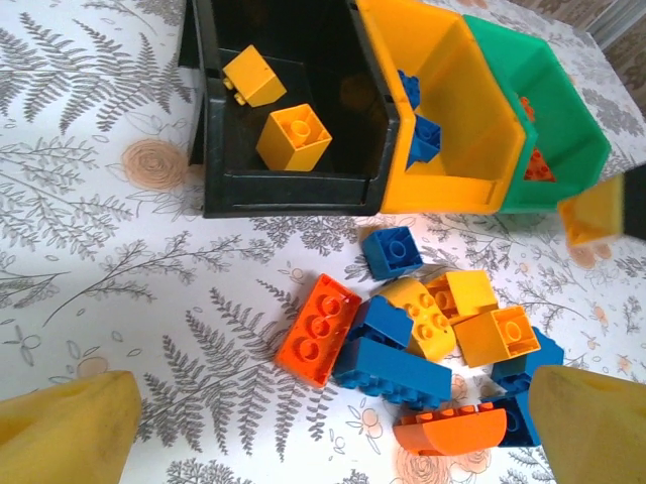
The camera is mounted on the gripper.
> If air were blown at the flowered table cover @ (x=119, y=281) from the photo's middle outward, which way would the flowered table cover @ (x=119, y=281) be pushed, left or right?
A) right
B) left
B) left
> Because of the flowered table cover @ (x=119, y=281), which side of the frame is the risky lane, right or left?
A) right
B) left
B) left
